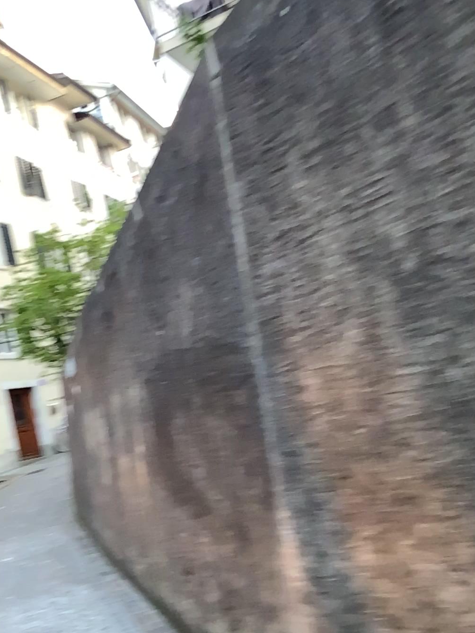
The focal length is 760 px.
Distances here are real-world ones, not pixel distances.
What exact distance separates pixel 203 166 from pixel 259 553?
1652 mm

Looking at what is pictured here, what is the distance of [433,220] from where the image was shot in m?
2.04

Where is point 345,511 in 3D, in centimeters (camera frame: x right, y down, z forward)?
(35, 63, 242)

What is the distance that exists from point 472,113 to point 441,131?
4.5 inches

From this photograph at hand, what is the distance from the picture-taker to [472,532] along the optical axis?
1.95m

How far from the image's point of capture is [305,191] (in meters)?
2.54

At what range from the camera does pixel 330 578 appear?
98.3 inches

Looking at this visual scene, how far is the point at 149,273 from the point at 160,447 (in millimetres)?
1050

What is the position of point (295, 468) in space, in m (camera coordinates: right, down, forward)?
(0.21, 0.54, 2.67)

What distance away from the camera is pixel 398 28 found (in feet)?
6.97

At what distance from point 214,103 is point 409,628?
2103 millimetres

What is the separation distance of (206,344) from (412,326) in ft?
4.93

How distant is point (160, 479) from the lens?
4.65m

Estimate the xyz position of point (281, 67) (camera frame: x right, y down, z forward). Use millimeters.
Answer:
(152, -864, 2640)

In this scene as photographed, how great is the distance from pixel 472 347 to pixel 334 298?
0.59 metres

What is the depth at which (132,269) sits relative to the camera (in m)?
5.00

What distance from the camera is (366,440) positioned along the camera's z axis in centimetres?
232

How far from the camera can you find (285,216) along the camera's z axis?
2.66 meters
